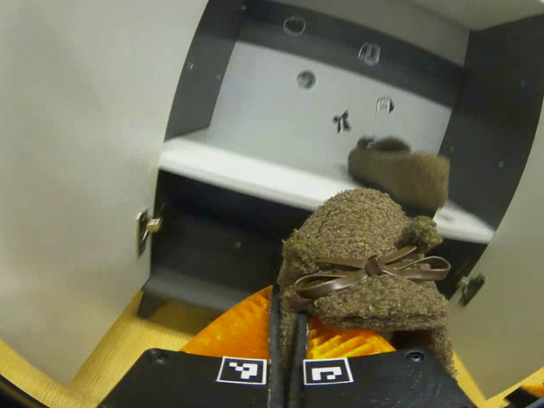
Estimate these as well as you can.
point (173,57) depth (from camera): 24.0 centimeters.
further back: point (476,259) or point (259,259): Point (259,259).
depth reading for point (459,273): 38.1 centimeters.
